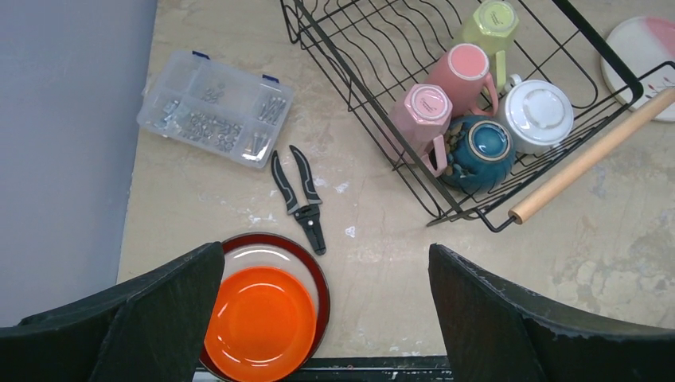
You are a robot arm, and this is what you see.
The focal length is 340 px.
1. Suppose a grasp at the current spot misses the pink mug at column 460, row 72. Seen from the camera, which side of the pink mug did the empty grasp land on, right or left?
left
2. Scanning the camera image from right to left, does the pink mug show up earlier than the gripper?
yes
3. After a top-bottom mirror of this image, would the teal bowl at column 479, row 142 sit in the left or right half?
right
